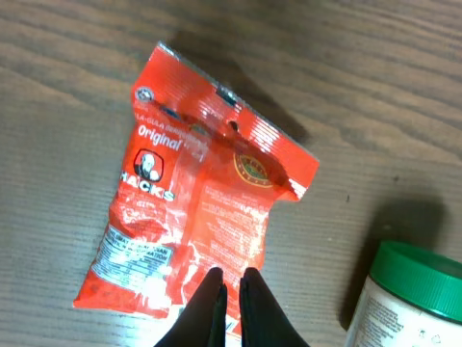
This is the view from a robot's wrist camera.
In this photo, which way should my eyes move to go from the green ribbed lid located at x=429, y=280 to the thin red crinkly packet located at x=213, y=164, left or right?
Left.
If the gripper must move away from the green ribbed lid located at x=429, y=280, should it shift left or right in this view?
Left.
